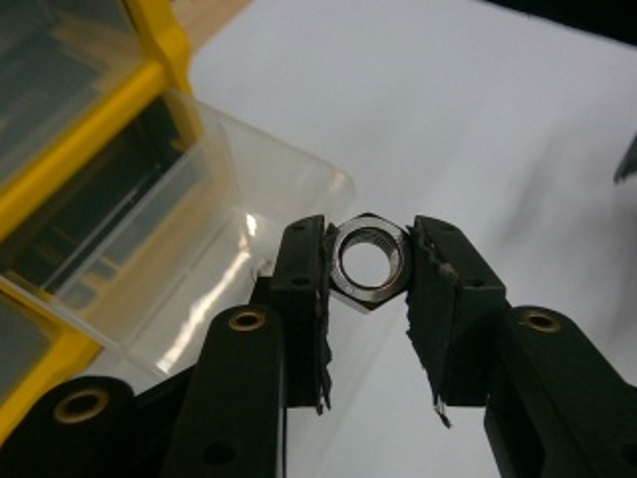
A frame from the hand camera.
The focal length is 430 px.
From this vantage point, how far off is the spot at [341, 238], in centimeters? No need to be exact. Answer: 10cm
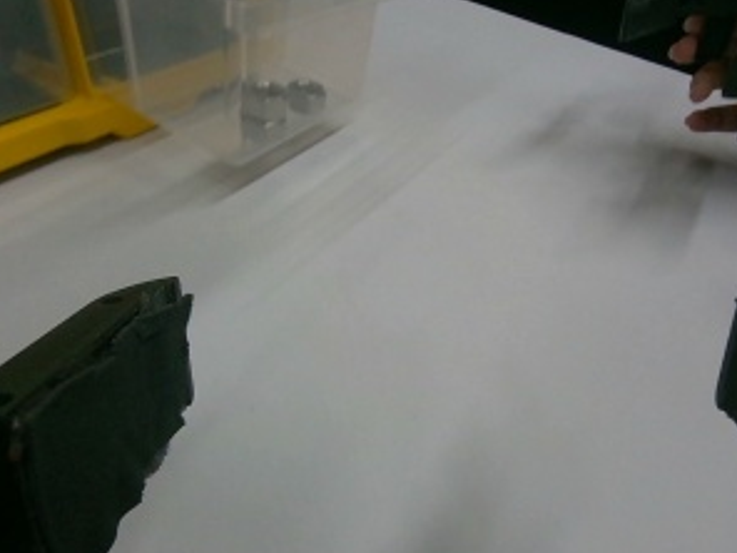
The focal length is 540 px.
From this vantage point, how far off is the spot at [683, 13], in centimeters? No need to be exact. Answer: 32cm
